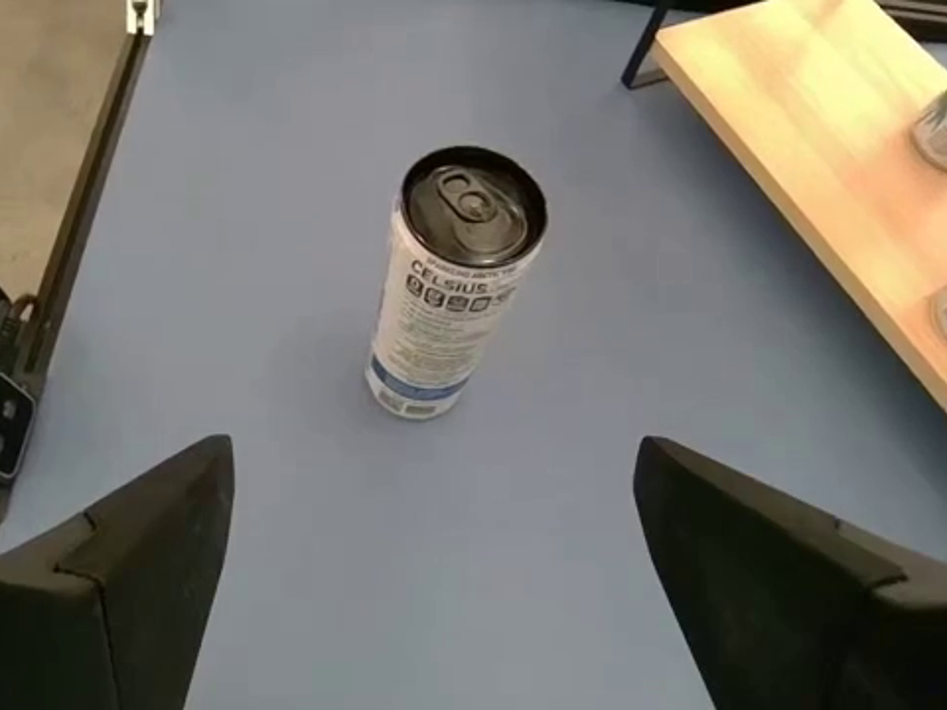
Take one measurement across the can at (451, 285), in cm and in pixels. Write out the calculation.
Actual size ≈ 4.8 cm
Edge pixels: (389, 266), (509, 303)
Apparent size = sqrt((509 - 389)^2 + (303 - 266)^2) = 126 px
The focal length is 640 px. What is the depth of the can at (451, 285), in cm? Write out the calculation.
Depth = focal length * actual size / apparent size = 640 * 4.8 / 126 = 24.4 cm
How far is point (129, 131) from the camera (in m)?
0.42
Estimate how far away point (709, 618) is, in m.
0.09
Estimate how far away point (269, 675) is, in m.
0.29
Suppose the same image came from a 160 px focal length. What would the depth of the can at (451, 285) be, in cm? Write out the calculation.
Depth = focal length * actual size / apparent size = 160 * 4.8 / 126 = 6.1 cm
